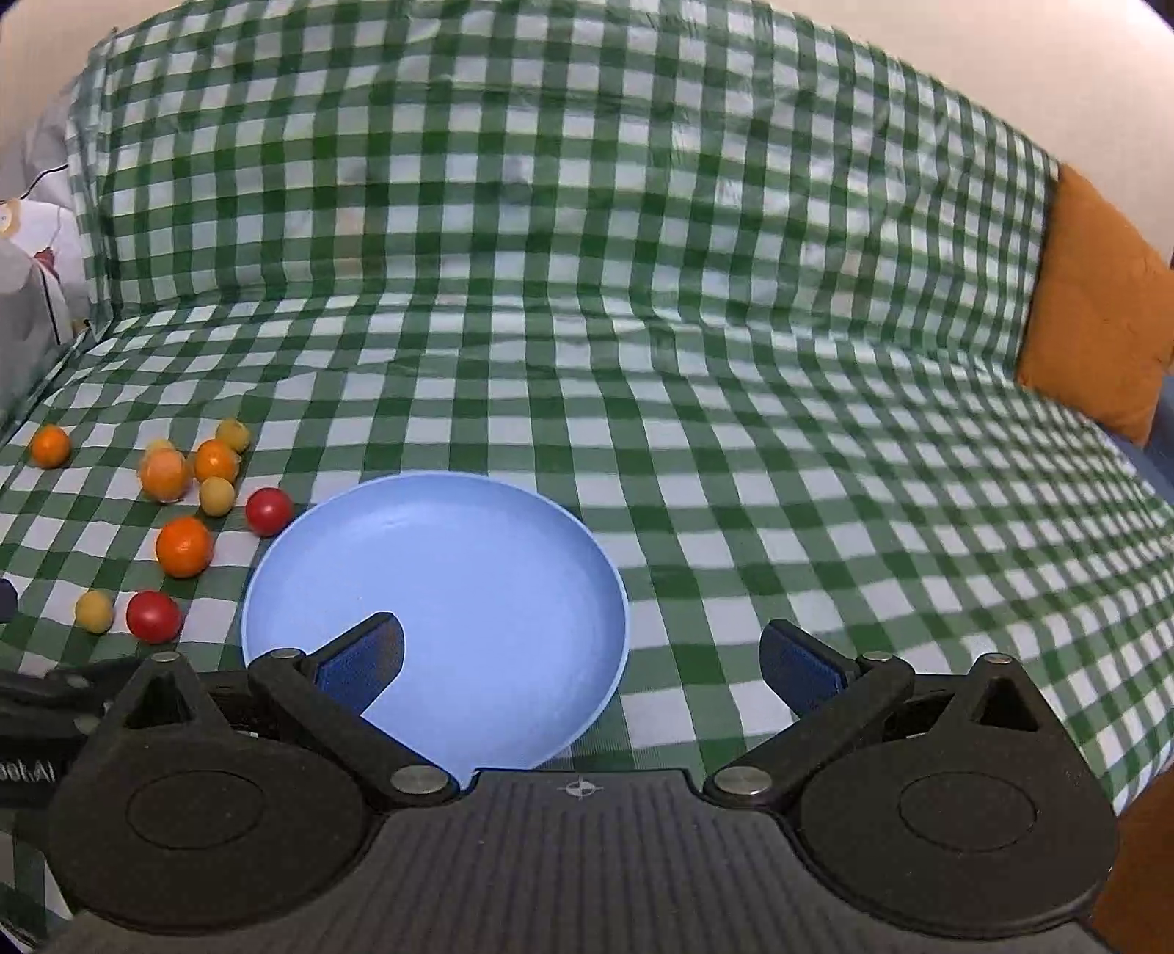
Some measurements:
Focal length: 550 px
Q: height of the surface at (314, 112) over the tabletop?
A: ~21.4 cm
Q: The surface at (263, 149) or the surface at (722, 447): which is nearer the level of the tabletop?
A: The surface at (722, 447)
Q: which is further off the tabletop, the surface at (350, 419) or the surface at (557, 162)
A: The surface at (557, 162)
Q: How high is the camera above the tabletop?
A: ~23.6 cm
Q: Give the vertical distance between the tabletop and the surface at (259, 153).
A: ~17.3 cm
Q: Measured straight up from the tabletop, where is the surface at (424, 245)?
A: ~5.5 cm
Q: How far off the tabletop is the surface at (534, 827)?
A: ~17.7 cm
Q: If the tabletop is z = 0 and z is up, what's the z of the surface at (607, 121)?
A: ~20.9 cm
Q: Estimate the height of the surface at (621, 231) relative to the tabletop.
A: ~8.3 cm
